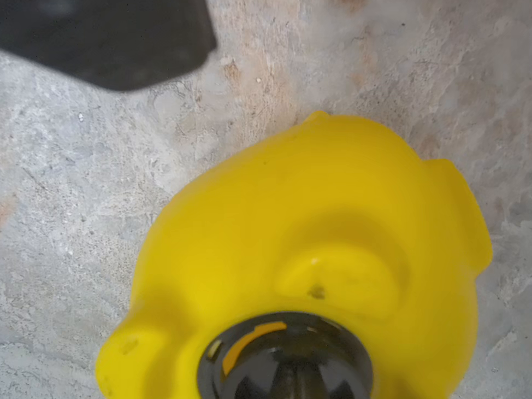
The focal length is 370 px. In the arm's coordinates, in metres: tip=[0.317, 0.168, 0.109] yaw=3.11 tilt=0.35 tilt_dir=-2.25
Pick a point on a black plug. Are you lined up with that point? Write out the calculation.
Black plug: at (217, 380)
Spot straight below the gripper: (254, 233)
Offset right in the picture ≈ -0.020 m
Offset up in the picture ≈ 0.003 m
Picture right, in the arm's axes = (cos(yaw), sin(yaw)) = (cos(3.11), sin(3.11)) = (-1.000, 0.032)
Picture up, in the arm's axes = (-sin(yaw), cos(yaw)) = (-0.032, -1.000)
Move = offset right · picture right + offset up · picture up = -0.020 · (-1.000, 0.032) + 0.003 · (-0.032, -1.000) = (0.020, -0.004) m
Target = tip + move = (0.317, 0.168) + (0.020, -0.004) = (0.337, 0.164) m
Distance to move = √(0.020² + (-0.004)²) = 0.02040 m
Lined up (within 0.02 m)? 0.02040 ≥ 0.02, so no
